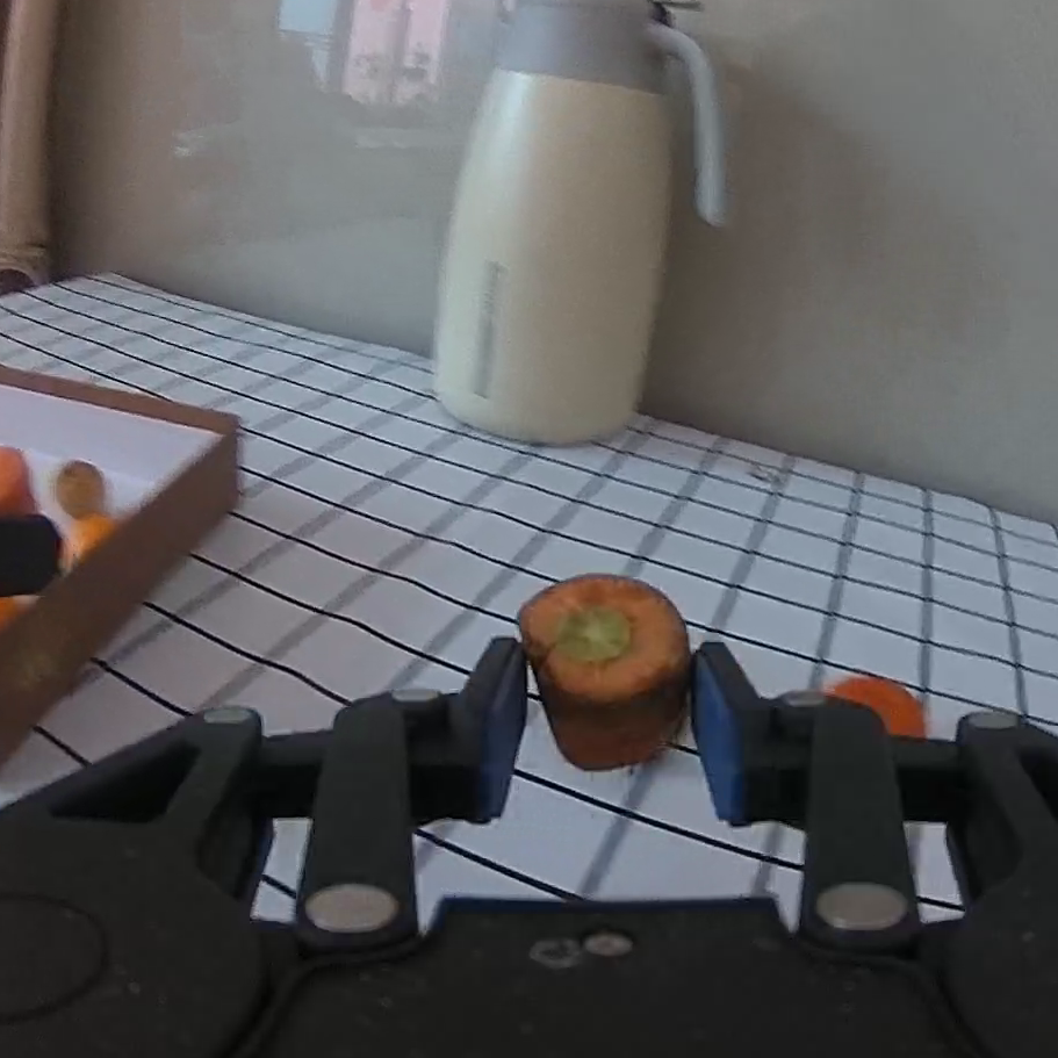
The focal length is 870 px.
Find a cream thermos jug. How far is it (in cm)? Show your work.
Position in the image: (549, 282)
Opposite edges: (457, 185), (664, 239)
Apparent size = sqrt((664 - 457)**2 + (239 - 185)**2) = 214 px
Actual size ~ 12.7 cm
Distance = focal length * actual size / apparent size = 870 * 12.7 / 214 = 51.6 cm
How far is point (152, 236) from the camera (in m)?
0.71
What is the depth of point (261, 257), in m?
0.68
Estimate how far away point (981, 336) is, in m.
0.52
